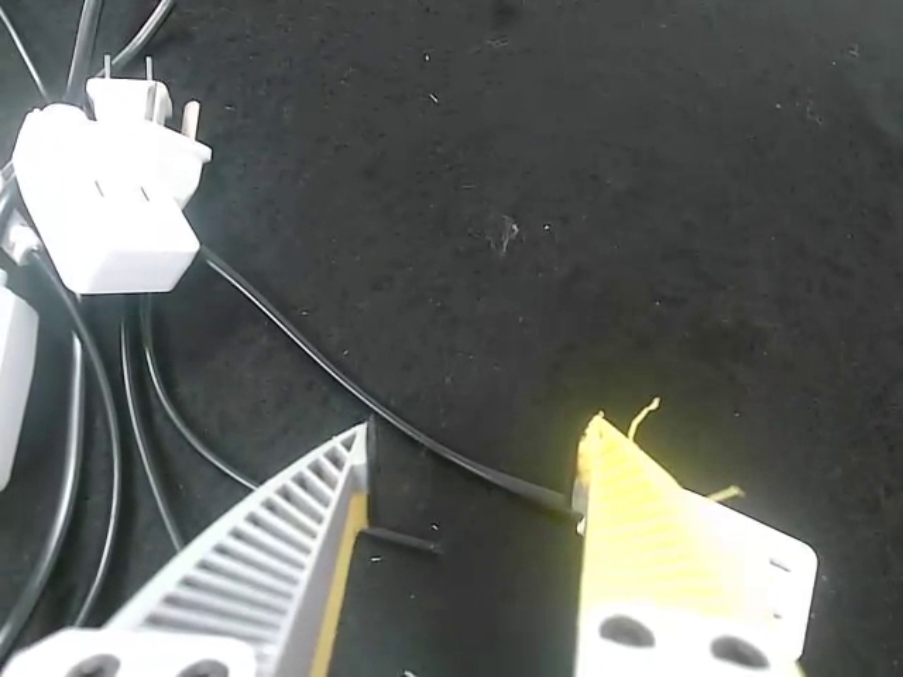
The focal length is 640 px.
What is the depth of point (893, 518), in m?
0.196
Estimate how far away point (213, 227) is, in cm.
20.5
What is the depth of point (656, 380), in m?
0.205
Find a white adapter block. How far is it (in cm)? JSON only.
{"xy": [110, 224], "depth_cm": 16.1}
